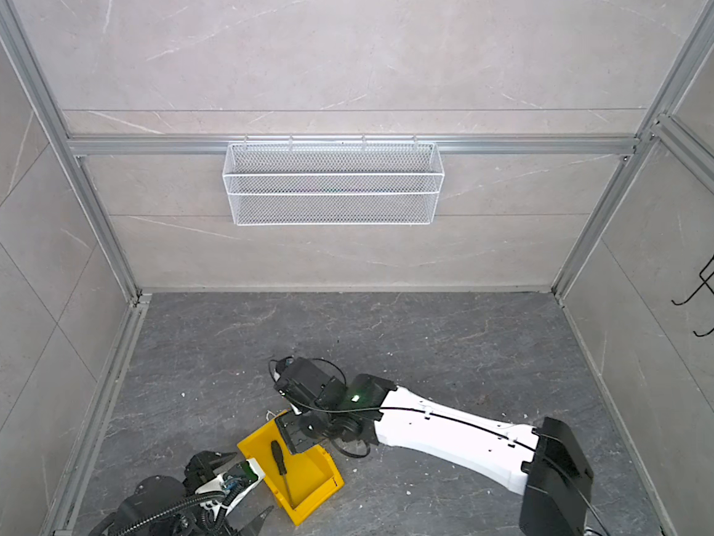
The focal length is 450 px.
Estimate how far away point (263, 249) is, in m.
1.18
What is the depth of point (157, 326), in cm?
116.0
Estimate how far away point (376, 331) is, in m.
1.15
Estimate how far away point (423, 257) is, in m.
1.20
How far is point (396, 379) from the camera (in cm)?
105.1
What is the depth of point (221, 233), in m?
1.13
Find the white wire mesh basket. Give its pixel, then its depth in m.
(271, 181), 0.924 m
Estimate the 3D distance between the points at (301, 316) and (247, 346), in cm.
16.7
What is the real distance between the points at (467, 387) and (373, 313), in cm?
30.6
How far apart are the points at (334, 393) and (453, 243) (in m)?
0.69
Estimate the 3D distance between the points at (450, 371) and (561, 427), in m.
0.58
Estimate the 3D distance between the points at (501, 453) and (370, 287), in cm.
83.1
